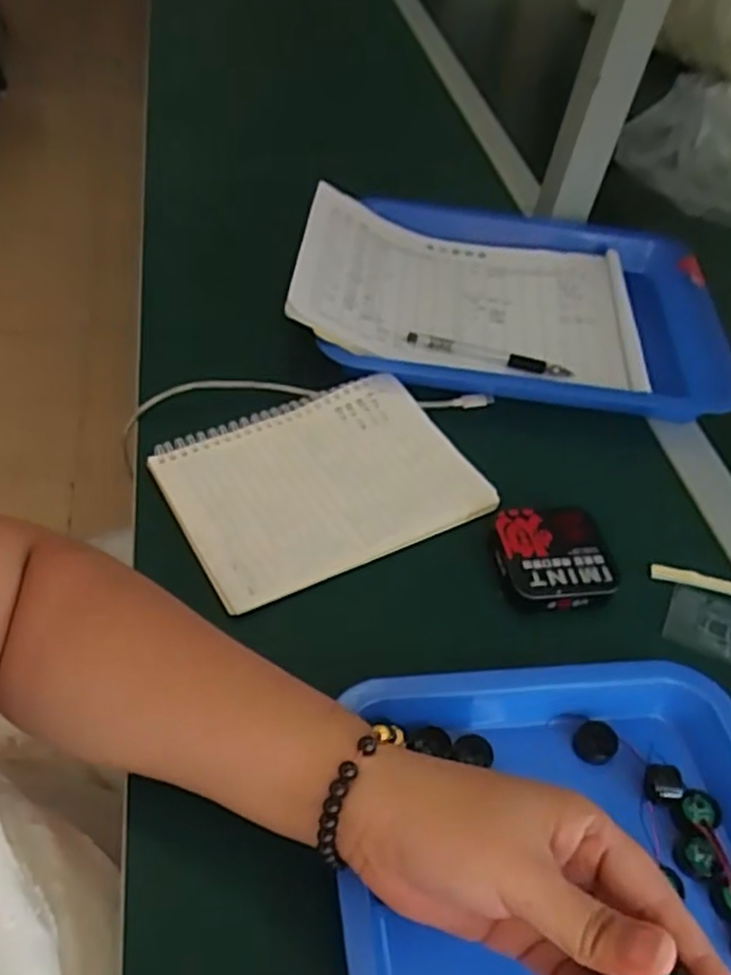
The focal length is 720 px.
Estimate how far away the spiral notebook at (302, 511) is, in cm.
49.5
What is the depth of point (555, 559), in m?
0.45
